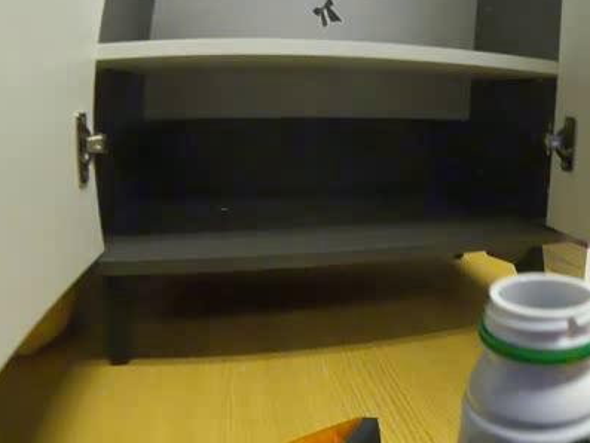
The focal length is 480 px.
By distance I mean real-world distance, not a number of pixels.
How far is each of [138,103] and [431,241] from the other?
1.488 ft

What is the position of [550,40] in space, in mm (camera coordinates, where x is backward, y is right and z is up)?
(-458, 282, 245)

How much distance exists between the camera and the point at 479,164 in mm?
642

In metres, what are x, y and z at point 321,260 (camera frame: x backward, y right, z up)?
(-0.457, 0.025, -0.042)

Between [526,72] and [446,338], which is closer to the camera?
[526,72]

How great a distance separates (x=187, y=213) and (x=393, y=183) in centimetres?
31.7

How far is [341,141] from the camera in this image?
69.3 cm

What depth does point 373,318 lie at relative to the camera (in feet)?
1.925

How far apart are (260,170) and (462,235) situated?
1.079 ft

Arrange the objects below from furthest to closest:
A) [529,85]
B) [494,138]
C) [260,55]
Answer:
[494,138]
[529,85]
[260,55]

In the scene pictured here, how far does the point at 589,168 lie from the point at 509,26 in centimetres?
29.5

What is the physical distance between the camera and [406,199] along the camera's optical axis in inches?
25.45

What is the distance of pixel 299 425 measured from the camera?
393 mm

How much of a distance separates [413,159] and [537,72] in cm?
30.2

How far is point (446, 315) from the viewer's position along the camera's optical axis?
57.7cm

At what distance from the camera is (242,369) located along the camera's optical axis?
492mm

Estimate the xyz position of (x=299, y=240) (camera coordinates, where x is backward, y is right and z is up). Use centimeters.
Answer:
(-48.7, 0.4, -2.1)

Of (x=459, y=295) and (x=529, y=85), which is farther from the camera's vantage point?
(x=459, y=295)

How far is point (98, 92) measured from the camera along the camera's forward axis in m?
0.439

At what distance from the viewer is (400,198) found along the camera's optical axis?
65.7 centimetres

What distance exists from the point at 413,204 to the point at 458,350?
0.771 feet

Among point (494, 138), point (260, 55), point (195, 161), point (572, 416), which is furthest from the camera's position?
point (195, 161)

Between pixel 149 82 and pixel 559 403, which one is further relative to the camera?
pixel 149 82
